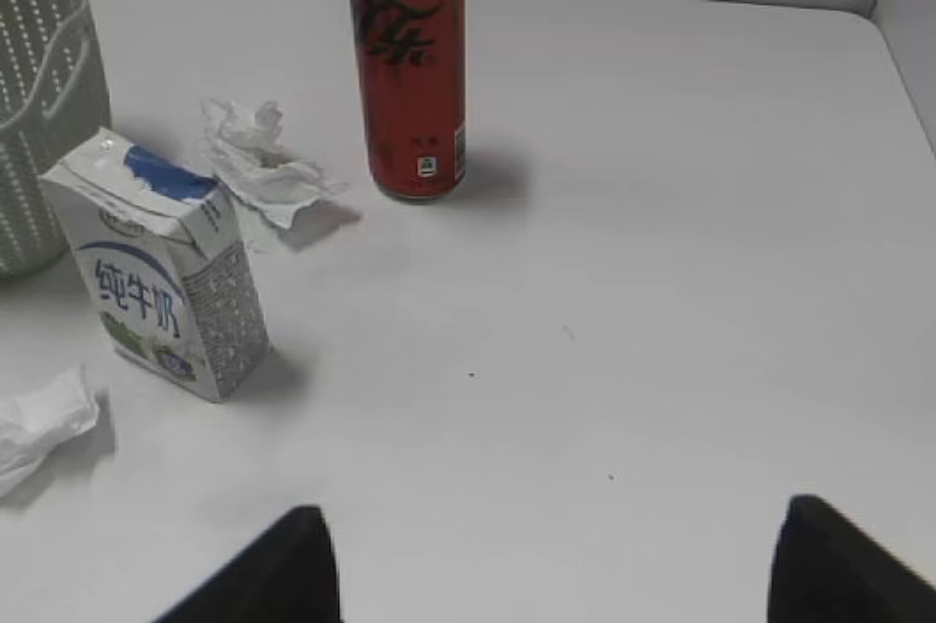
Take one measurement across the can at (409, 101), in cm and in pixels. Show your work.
Actual size: about 5.3 cm
Endpoints: (361, 101), (464, 101)
Apparent size = 464 - 361 = 103 px
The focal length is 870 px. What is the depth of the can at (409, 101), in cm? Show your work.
Depth = focal length * actual size / apparent size = 870 * 5.3 / 103 = 44.8 cm
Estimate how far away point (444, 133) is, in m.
0.462
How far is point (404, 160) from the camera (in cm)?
47.0
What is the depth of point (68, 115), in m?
0.408
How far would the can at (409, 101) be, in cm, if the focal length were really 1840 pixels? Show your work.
Depth = focal length * actual size / apparent size = 1840 * 5.3 / 103 = 94.7 cm
